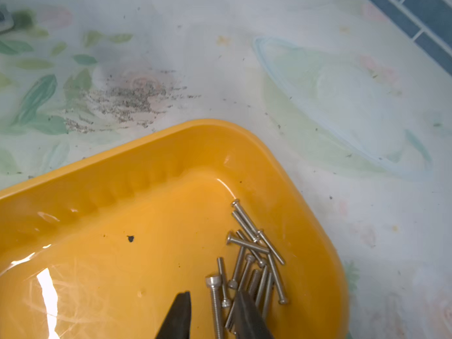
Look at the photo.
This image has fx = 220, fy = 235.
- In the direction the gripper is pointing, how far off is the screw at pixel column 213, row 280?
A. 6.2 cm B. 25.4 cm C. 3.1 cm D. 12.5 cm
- A
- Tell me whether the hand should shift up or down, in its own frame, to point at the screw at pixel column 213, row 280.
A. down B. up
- A
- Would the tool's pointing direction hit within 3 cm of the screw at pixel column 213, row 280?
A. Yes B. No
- B
